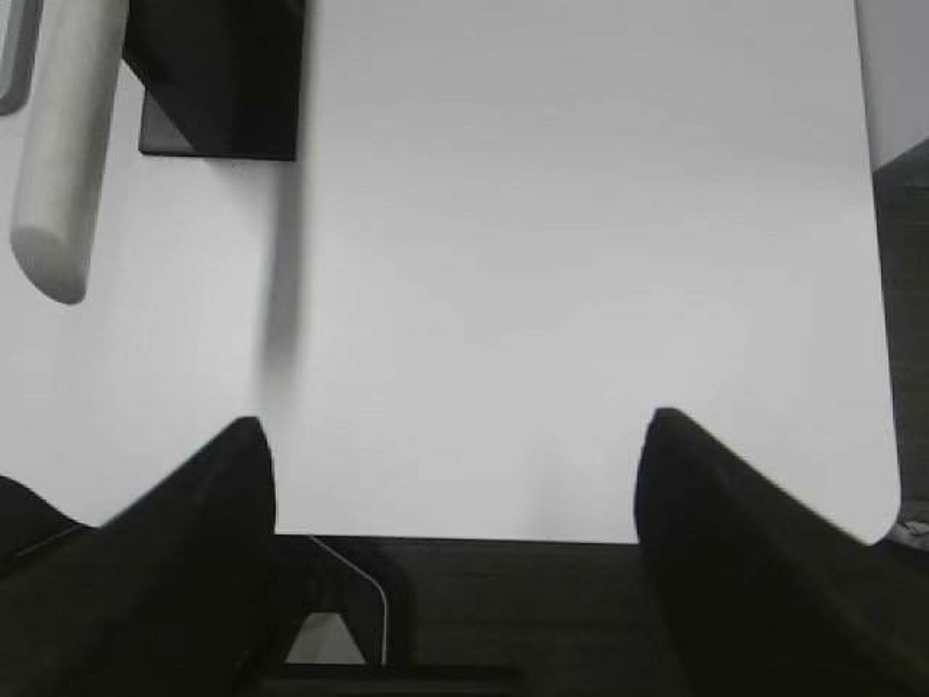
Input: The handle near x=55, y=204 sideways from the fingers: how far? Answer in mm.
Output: About 117 mm to the left.
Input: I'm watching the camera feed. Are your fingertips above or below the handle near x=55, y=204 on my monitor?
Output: In the image, the fingertips are below the handle near x=55, y=204.
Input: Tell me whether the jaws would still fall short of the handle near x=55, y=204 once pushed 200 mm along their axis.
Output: no
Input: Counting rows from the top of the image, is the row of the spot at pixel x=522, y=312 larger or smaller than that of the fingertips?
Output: The row number is smaller for the spot at pixel x=522, y=312.
